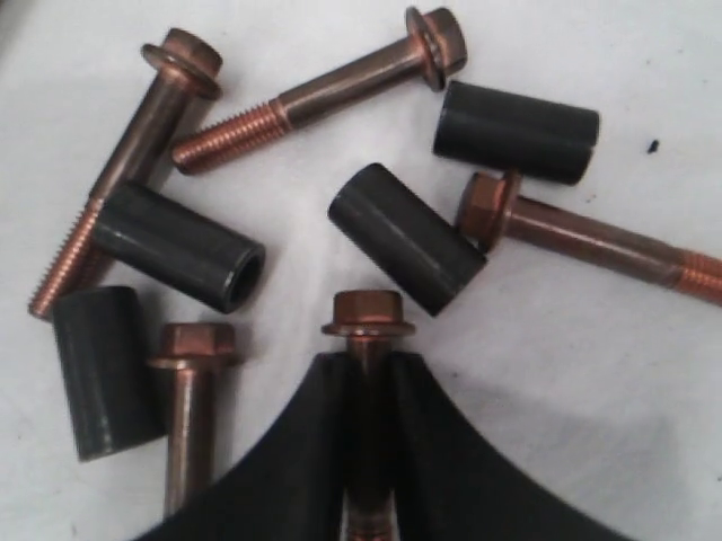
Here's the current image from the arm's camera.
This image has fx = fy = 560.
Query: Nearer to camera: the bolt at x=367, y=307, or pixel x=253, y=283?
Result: the bolt at x=367, y=307
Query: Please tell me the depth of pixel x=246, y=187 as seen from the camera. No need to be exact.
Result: around 14cm
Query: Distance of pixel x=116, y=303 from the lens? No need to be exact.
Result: around 12cm
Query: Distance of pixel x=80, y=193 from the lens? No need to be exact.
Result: around 14cm
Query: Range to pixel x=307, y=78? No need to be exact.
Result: around 14cm
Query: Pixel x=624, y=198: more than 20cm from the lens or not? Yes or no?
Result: no
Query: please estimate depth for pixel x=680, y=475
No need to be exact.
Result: around 12cm
